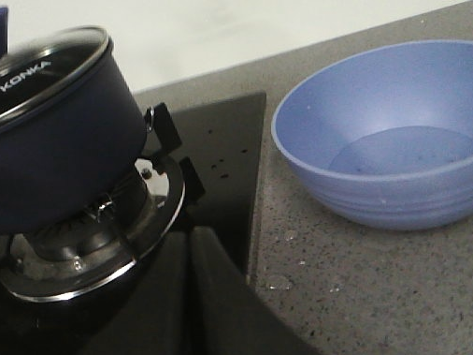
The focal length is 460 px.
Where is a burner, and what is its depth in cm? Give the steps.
Position in the image: (60, 261)
Edge pixels: (7, 289), (183, 185)
Apparent size = sqrt((183 - 7)^2 + (289 - 185)^2) = 204 px
Actual size: about 16.3 cm
Depth = focal length * actual size / apparent size = 460 * 16.3 / 204 = 36.8 cm
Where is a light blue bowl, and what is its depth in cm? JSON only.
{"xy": [379, 134], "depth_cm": 35.1}
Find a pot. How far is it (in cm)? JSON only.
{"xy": [36, 130], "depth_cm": 28.6}
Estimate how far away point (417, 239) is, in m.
0.280
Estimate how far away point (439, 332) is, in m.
0.231
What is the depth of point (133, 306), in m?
0.079
